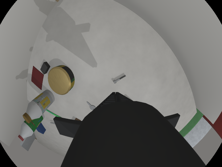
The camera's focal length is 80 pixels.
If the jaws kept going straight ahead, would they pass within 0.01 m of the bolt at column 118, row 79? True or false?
false
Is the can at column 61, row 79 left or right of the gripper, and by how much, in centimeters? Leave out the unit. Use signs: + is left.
+14.3
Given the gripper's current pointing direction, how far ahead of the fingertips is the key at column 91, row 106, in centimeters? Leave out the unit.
7.8
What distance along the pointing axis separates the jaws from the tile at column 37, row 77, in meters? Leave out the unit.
0.055
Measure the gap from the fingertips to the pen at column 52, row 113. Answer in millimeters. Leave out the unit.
308
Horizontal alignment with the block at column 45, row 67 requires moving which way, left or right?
left
